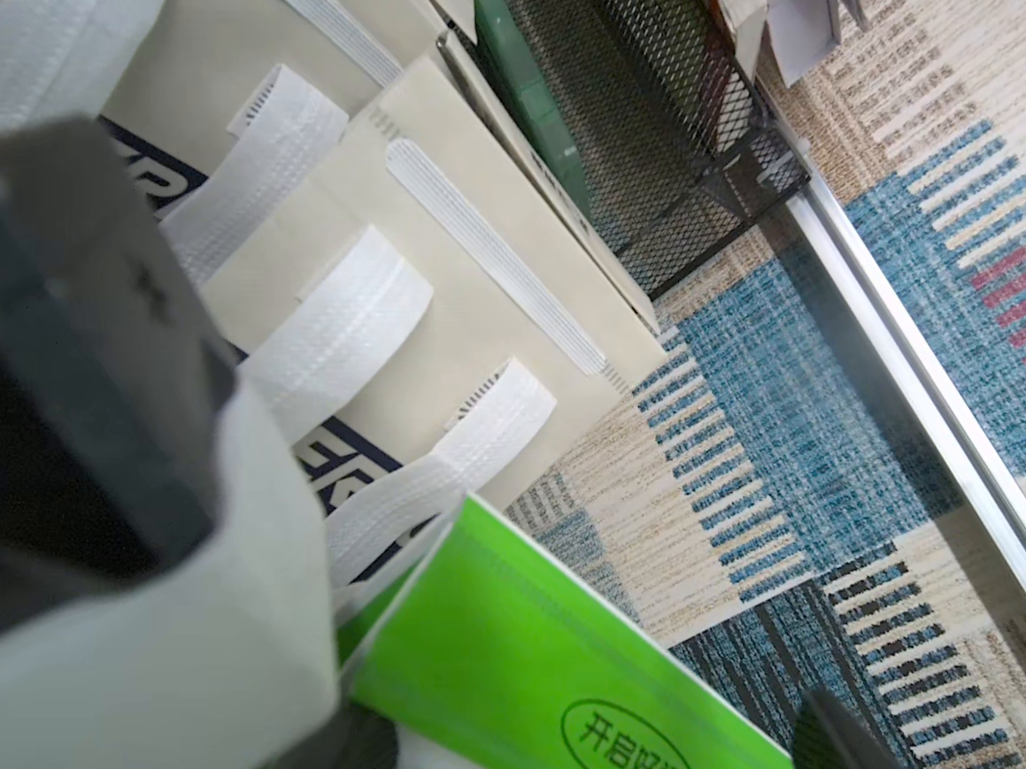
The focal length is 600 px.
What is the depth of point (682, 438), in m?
0.50
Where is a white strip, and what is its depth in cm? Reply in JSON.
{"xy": [412, 166], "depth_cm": 16.4}
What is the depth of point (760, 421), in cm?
47.3
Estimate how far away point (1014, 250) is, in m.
0.40
